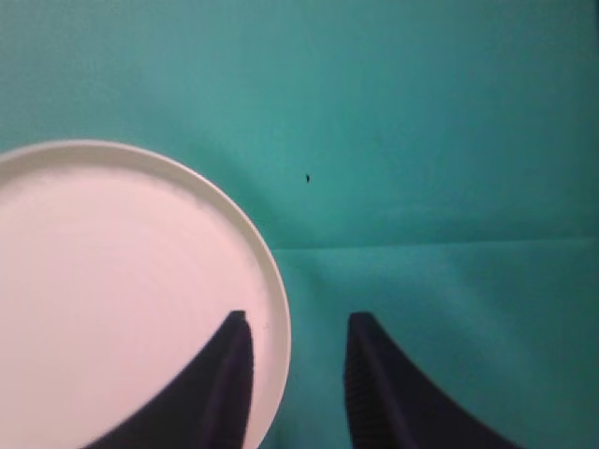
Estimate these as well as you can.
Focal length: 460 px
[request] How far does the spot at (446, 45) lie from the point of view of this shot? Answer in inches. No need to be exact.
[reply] 11 inches
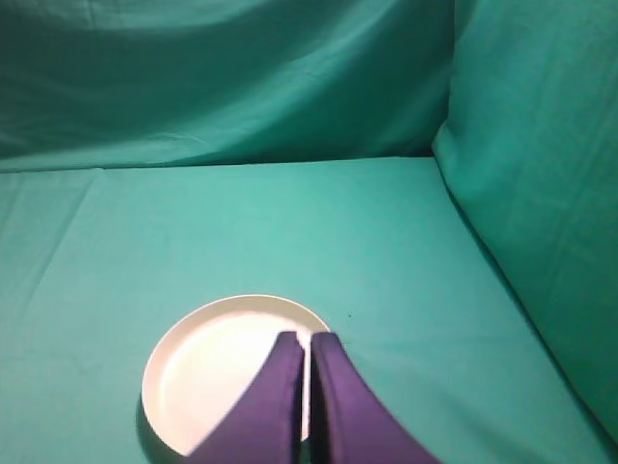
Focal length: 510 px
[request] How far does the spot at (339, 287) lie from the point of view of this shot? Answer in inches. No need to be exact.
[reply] 23 inches
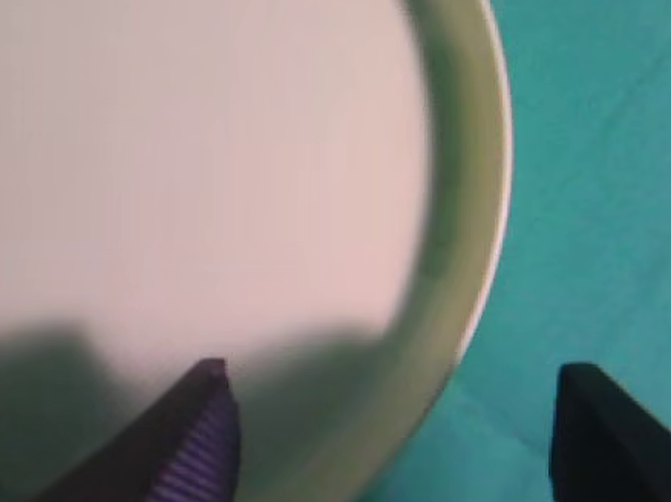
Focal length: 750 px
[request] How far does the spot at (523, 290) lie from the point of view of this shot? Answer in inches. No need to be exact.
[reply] 8 inches
